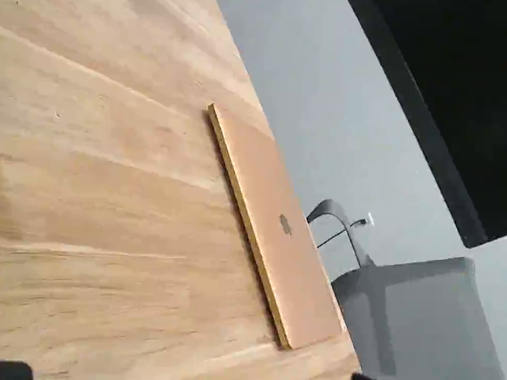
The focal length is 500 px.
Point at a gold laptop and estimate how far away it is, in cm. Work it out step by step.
Location: (293, 278)
Edge pixels: (245, 122), (314, 342)
Span in pixels = √((314 − 245)² + (342 − 122)²) = 231 px
Actual span ≈ 30.2 cm
Distance = focal length × actual span / span in pixels = 500 × 30.2 / 231 = 65.4 cm
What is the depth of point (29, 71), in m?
0.362
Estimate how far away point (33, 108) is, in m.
0.353
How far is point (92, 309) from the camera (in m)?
0.327
